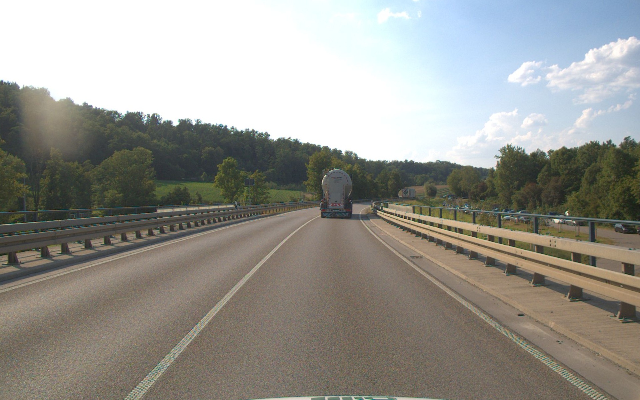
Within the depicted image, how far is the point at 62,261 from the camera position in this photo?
12225 millimetres

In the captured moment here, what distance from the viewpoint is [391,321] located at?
687 cm

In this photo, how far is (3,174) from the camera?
125 ft

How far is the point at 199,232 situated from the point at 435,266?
13989 mm

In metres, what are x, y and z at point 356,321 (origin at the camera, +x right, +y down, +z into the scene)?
(0.40, 1.51, 6.87)

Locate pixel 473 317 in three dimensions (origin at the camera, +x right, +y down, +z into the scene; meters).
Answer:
(1.98, 1.54, 7.20)

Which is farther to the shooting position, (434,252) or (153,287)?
(434,252)

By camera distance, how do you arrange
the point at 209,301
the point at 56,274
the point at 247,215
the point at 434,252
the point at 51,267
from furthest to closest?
the point at 247,215, the point at 434,252, the point at 51,267, the point at 56,274, the point at 209,301

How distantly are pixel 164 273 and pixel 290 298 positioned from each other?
3.74 m

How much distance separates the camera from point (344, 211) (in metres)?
42.6

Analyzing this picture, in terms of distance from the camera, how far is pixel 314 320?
6930mm

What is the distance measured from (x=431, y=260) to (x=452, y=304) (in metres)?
5.98

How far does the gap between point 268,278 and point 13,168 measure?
3568cm

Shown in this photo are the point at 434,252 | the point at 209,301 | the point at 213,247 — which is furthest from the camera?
the point at 213,247

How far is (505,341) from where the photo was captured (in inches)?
238

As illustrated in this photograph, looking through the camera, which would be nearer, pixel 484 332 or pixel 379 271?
pixel 484 332

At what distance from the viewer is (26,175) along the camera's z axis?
1537 inches

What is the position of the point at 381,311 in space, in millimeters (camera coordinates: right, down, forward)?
(786, 1515, 7468)

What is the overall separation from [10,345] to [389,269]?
807 centimetres

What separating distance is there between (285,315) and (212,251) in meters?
8.87

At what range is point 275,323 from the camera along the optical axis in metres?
6.68

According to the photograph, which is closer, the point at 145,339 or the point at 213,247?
the point at 145,339

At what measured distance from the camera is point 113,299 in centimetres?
797
